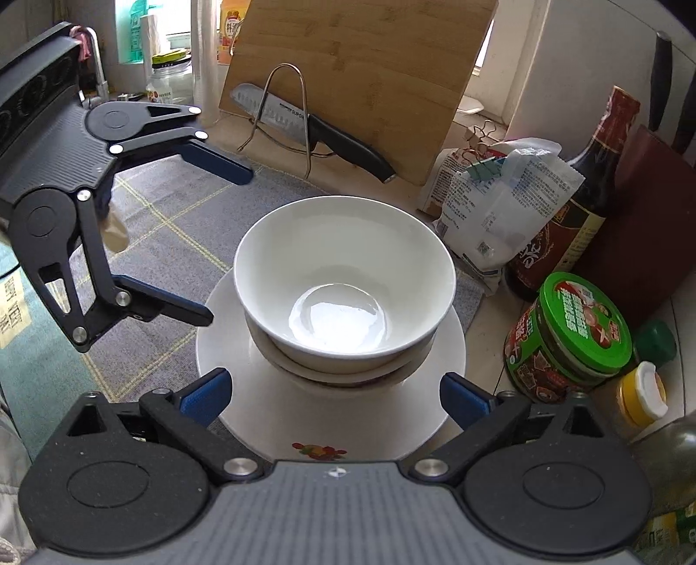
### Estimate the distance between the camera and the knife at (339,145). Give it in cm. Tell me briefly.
The camera is 33.6 centimeters from the knife at (339,145).

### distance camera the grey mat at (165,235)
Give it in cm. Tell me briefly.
Its depth is about 31.4 centimeters.

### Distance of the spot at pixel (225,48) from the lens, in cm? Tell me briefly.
It's roughly 44.6 centimeters from the lens.

